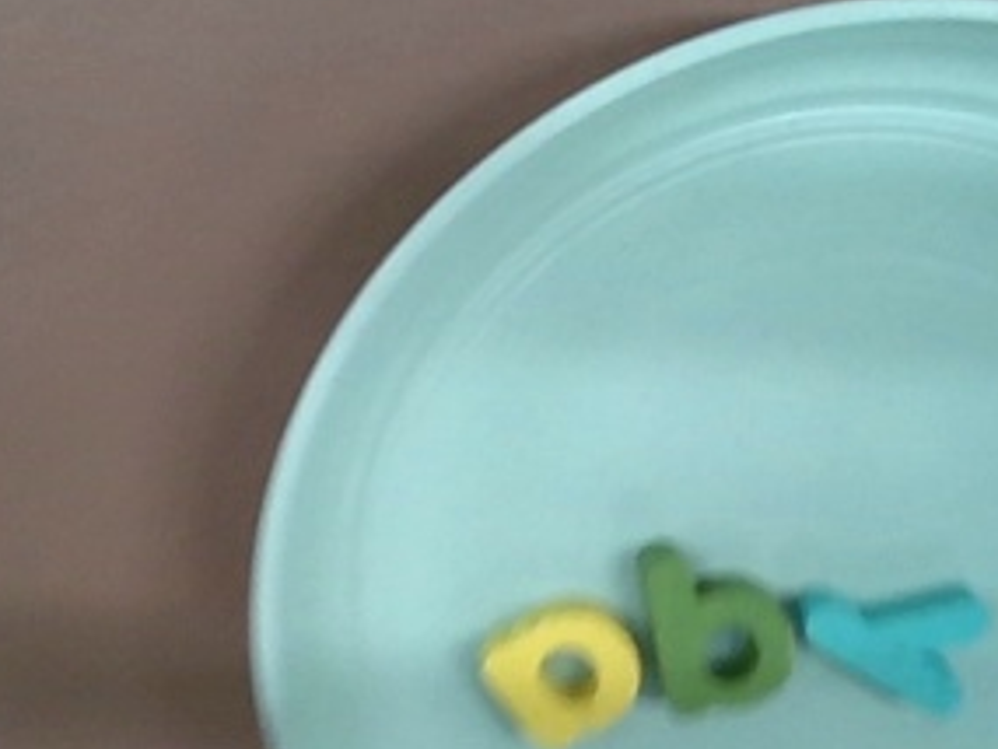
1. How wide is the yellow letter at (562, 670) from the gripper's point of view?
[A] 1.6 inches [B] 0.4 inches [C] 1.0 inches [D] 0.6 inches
[C] 1.0 inches
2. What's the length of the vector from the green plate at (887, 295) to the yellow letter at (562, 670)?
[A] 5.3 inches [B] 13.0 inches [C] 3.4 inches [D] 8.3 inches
[C] 3.4 inches
